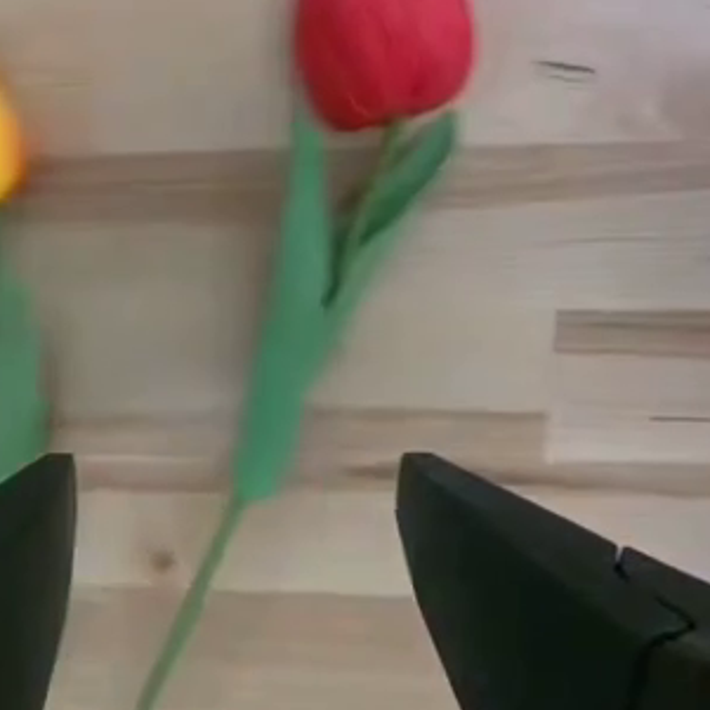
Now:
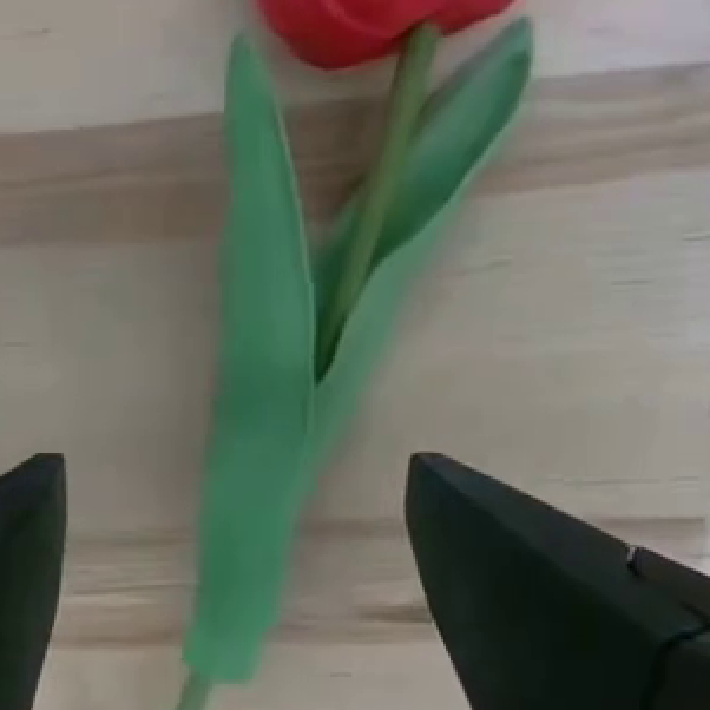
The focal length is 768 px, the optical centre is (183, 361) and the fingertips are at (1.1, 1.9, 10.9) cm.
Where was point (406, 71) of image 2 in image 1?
[385, 136]
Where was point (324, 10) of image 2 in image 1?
[347, 101]
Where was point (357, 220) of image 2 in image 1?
[353, 219]
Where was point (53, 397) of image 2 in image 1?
[148, 321]
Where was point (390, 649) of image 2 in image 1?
[363, 496]
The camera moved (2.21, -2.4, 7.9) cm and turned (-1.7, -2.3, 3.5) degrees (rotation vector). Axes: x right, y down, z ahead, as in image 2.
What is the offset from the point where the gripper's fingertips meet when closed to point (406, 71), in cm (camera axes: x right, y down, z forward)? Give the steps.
Same point in image 1: (385, 136)
Lens distortion: small
Corrected for the turn = (385, 136) rotated by (1.7, 2.3, -3.5) degrees = (405, 95)
Disparity in y = 95 - 71 = 24 px
Pixels from centre = 95 - 361 = -266 px
Depth = (focal length × move down - pixels from centre × move ahead) / disparity = (768 × (-2.4) - (-266) × 7.9) / 24 = (-1843.2 - (-2101.4)) / 24 = 258.2 / 24 = 10.8 cm
Right of the camera = (x - centre x) × depth / focal length = (406 - 183) × 10.8 / 768 = 3.1 cm
Down from the camera = (y - centre y) × depth / focal length = (71 - 361) × 10.8 / 768 = -4.1 cm
From the fingertips = (right, down, depth) - fingertips = (3.1, -4.1, 10.8) - (1.1, 1.9, 10.9) = (2.0, -6.0, -0.1) cm
Is that point where the fingertips would close? no
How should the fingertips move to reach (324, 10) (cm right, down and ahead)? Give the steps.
Same point in image 1: (347, 101)
Lens distortion: small
Corrected for the turn = (347, 101) rotated by (1.7, 2.3, -3.5) degrees = (364, 62)
Disparity in y = 62 - 10 = 52 px
Pixels from centre = 62 - 361 = -299 px
Depth = (focal length × move down - pixels from centre × move ahead) / disparity = (768 × (-2.4) - (-299) × 7.9) / 52 = (-1843.2 - (-2362.1)) / 52 = 518.9 / 52 = 10.0 cm
Right of the camera = (x - centre x) × depth / focal length = (324 - 183) × 10.0 / 768 = 1.8 cm
Down from the camera = (y - centre y) × depth / focal length = (10 - 361) × 10.0 / 768 = -4.6 cm
From the fingertips = (right, down, depth) - fingertips = (1.8, -4.6, 10.0) - (1.1, 1.9, 10.9) = (0.7, -6.5, -0.9) cm
Is that point where the fingertips would close? no
